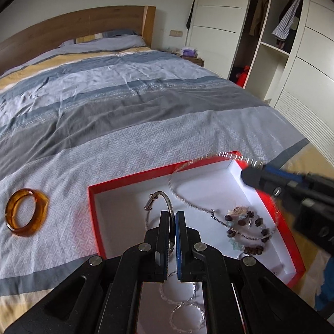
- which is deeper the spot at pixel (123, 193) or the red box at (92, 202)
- the spot at pixel (123, 193)
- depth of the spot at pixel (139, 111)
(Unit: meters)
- roughly 0.319 m
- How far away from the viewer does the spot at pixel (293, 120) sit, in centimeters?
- roughly 84.6 cm
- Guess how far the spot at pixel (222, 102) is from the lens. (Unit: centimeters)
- roughly 40.6 cm
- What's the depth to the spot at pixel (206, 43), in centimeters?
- roughly 127.4 cm
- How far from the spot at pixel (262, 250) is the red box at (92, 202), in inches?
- roughly 8.4 in
